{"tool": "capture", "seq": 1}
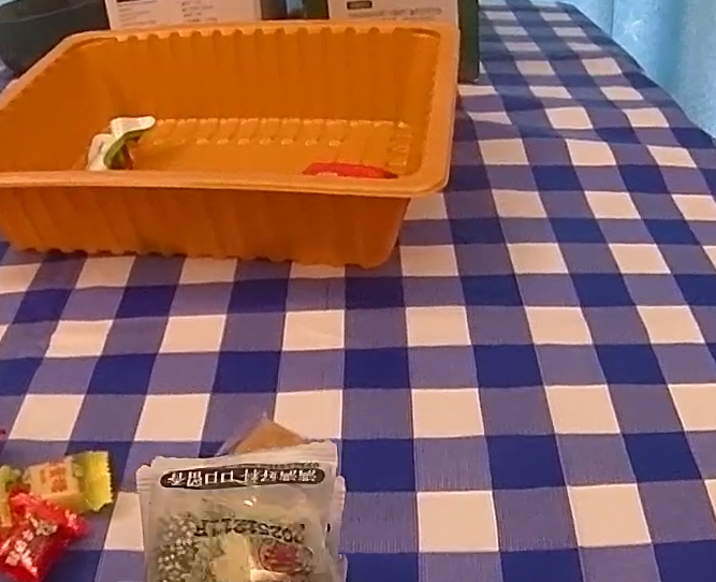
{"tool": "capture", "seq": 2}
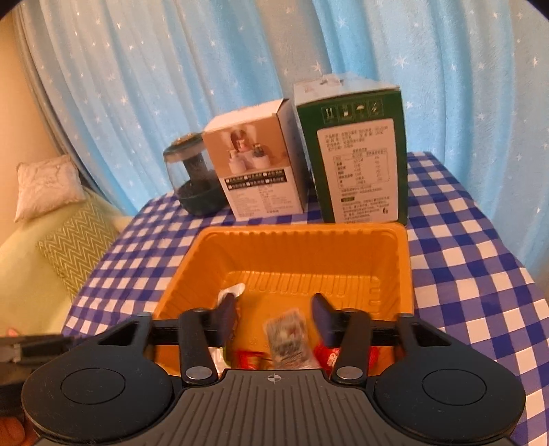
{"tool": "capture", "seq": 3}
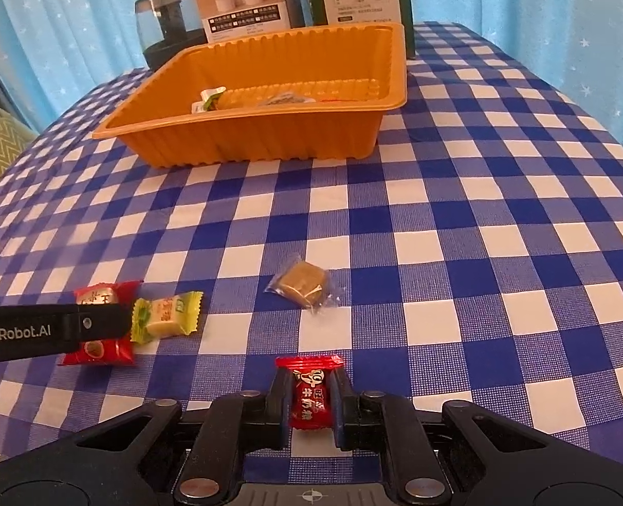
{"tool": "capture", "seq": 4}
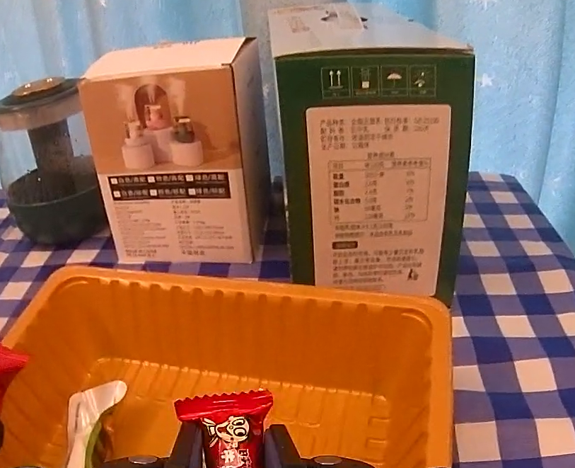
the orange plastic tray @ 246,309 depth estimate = 13 inches
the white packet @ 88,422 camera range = 12 inches
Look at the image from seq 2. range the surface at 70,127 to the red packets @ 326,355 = 59 inches
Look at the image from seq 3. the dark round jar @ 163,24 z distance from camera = 22 inches
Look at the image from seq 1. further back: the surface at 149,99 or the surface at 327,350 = the surface at 149,99
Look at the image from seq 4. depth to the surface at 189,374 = 14 inches
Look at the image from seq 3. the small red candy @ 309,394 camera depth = 5 inches
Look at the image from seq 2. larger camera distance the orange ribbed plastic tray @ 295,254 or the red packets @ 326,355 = the orange ribbed plastic tray
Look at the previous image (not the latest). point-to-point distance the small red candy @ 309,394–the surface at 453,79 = 16 inches
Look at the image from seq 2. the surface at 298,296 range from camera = 12 inches
